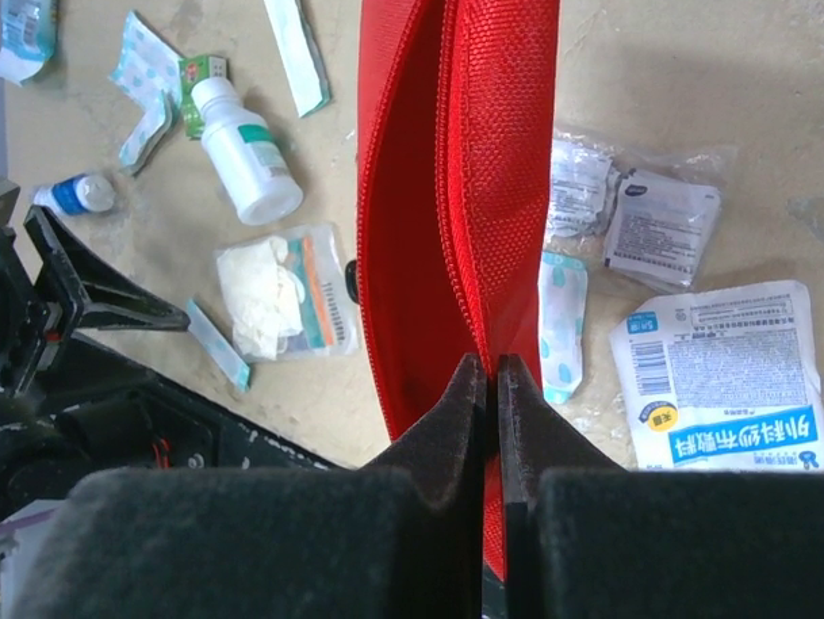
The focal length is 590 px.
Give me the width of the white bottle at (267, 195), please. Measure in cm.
about 4.2 centimeters
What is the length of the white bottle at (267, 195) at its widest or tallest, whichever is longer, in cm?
about 10.6 centimeters
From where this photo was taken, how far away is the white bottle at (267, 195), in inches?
about 15.2 inches
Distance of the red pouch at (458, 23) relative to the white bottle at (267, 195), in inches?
about 12.2 inches
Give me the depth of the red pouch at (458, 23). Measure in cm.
about 11.3 centimeters
